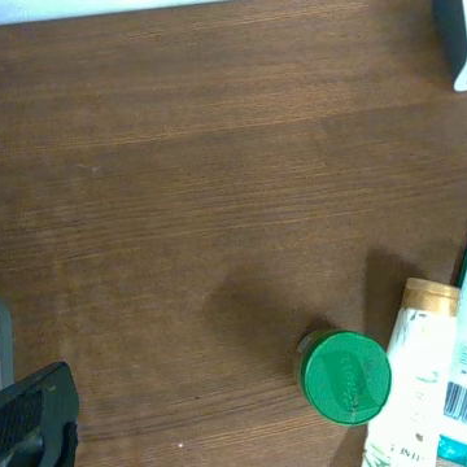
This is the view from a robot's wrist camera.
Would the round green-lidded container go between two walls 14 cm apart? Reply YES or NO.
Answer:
YES.
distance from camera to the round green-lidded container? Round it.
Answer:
~31 cm.
